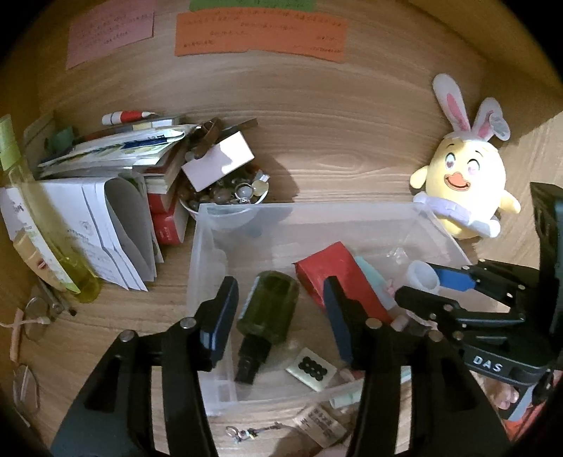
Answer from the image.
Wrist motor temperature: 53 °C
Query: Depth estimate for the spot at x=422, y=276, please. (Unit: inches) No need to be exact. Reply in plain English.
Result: Roughly 6 inches.
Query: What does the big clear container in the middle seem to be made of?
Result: Clear plastic
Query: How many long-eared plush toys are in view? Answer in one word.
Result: One
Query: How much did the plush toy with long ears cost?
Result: The photo can't show what the plush toy cost.
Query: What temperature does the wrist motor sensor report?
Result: The wrist motor sensor reports 53 °C.
